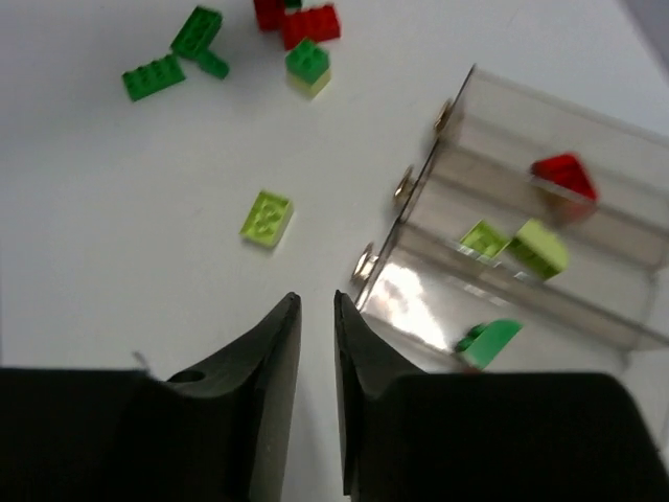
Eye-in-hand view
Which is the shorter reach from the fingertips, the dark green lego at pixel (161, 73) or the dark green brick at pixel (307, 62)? The dark green brick
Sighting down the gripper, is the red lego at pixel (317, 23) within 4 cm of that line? No
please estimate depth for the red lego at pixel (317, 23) 43.4 cm
